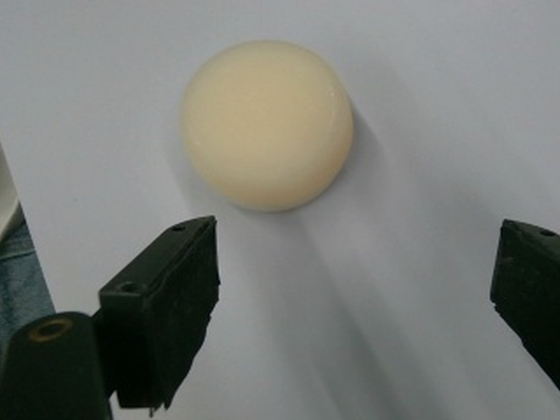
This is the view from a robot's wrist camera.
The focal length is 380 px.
Q: Give me the width of the pale round soap, please. Answer in a sentence.
A: I'd put it at 63 mm.
Q: What's the camera's distance to the pale round soap? Tell me briefly.
A: 142 mm, roughly.
